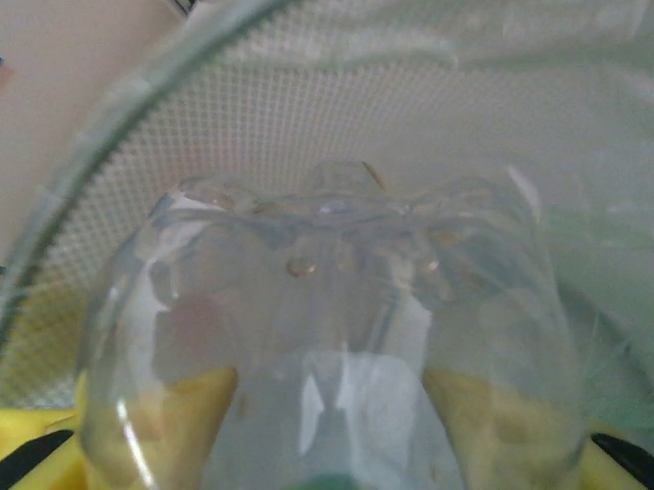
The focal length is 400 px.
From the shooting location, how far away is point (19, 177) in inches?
21.39

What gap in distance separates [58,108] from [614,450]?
67.5 cm

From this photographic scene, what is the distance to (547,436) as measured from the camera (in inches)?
2.54

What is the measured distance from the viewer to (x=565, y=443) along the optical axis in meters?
0.061

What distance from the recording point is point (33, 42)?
0.497 metres

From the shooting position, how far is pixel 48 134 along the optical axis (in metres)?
0.551

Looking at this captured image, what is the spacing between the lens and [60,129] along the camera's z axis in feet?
1.840

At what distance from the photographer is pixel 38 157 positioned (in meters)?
0.552

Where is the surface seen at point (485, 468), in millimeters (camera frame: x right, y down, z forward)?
(23, 32, 57)

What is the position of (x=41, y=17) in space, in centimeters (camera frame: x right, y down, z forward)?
(-35.2, -28.2, 49.4)

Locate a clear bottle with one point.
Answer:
[327,306]

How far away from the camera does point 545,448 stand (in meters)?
0.062
